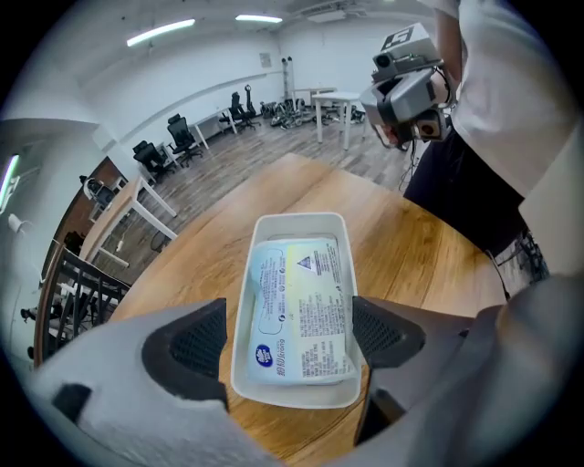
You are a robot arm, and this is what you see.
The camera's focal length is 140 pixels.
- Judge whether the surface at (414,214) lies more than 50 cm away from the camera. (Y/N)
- N.
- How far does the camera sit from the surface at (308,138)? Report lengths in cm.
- 228 cm.
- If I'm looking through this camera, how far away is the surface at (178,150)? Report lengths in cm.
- 231 cm.
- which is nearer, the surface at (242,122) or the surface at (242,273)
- The surface at (242,273).
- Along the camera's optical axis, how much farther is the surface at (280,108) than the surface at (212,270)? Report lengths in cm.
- 303 cm.
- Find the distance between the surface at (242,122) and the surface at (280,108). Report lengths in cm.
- 121 cm.
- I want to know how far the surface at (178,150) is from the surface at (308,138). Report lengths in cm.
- 289 cm.
